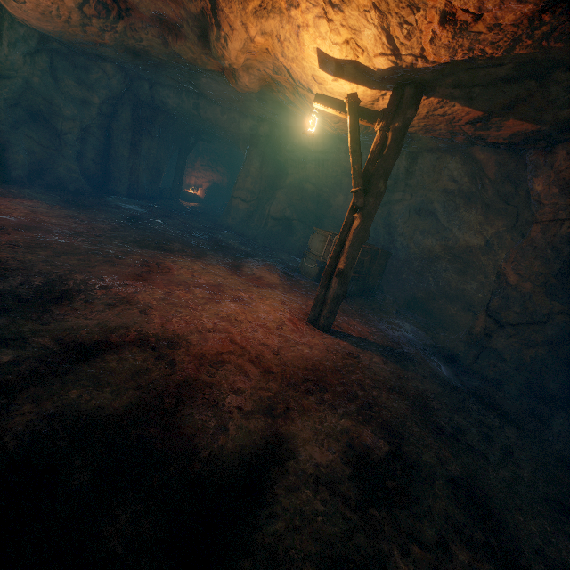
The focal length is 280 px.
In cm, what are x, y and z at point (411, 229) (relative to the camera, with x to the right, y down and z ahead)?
(487, -214, 1095)

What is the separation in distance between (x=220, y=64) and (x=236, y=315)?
6159 mm

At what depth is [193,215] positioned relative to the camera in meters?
15.5

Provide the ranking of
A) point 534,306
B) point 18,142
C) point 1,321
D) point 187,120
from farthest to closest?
point 187,120, point 18,142, point 534,306, point 1,321

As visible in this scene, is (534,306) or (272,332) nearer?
(272,332)

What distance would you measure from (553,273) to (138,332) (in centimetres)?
786

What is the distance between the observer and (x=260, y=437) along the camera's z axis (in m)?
2.96

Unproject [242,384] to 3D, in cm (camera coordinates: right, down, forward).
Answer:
(-54, 127, 364)

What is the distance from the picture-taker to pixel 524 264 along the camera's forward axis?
6.20m

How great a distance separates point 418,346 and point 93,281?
6956 mm

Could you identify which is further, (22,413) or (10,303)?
(10,303)

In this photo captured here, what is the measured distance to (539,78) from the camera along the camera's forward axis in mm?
4129

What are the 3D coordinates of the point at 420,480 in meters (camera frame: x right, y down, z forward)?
(1.41, 2.04, 2.97)

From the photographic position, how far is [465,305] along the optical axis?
9.08m

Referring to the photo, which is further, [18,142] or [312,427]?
[18,142]

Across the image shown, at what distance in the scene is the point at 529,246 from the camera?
6176 millimetres

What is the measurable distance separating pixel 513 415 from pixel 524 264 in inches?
125

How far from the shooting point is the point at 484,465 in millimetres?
3619

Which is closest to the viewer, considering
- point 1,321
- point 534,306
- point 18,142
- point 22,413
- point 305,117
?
point 22,413

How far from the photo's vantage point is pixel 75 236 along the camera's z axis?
6.62 meters

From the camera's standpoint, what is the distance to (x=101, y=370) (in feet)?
10.1

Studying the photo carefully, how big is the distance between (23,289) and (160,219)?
8.08m

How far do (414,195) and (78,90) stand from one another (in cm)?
1370
